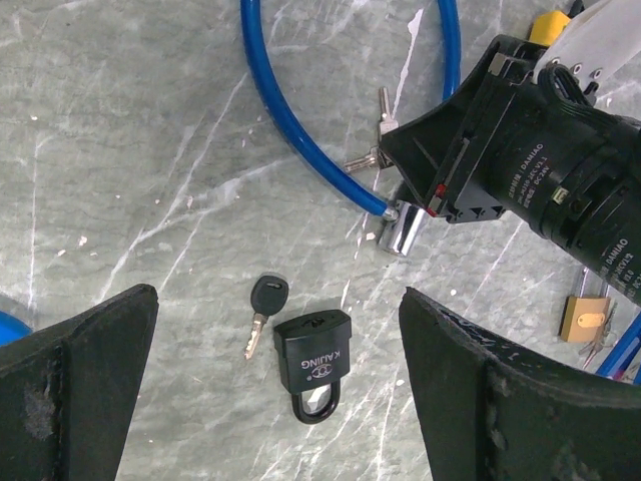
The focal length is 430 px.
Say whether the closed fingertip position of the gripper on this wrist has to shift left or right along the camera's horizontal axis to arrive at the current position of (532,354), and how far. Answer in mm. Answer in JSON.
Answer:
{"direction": "right", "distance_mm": 59}

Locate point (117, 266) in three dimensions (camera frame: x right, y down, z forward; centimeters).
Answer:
(-12.5, 1.6, 25.9)

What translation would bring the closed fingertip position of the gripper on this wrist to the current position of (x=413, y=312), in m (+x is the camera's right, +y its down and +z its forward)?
(0.043, 0.003, -0.016)

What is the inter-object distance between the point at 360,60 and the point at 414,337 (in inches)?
9.56

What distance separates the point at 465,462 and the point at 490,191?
0.590ft

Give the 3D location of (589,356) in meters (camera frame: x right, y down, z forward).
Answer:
(0.324, 0.140, 0.538)

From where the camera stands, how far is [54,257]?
0.790 ft

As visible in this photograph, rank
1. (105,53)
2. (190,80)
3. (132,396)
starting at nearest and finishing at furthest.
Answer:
(132,396), (105,53), (190,80)

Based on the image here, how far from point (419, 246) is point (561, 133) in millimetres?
181

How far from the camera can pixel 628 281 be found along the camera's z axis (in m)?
0.187

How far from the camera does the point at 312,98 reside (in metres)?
0.302

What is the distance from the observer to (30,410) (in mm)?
75

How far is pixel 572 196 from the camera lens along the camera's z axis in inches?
7.81

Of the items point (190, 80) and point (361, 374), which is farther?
point (361, 374)

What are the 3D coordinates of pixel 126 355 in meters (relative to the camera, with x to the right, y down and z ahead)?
(-0.055, 0.033, 0.119)

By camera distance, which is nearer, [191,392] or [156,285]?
[156,285]

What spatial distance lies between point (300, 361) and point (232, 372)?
0.051 m

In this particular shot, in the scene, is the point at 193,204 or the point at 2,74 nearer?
the point at 2,74

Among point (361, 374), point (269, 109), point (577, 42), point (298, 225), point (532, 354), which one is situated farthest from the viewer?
point (361, 374)

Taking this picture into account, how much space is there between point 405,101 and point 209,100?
15.4 cm

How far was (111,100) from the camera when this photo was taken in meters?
0.241

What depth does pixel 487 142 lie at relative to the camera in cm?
22.4

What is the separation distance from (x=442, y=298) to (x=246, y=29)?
10.83 inches

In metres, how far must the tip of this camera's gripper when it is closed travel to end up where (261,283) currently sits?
0.157

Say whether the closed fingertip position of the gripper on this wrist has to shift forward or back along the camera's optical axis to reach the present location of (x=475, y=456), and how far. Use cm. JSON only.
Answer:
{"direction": "back", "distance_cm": 6.1}

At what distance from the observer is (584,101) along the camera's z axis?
0.222 metres

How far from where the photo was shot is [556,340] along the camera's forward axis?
0.499m
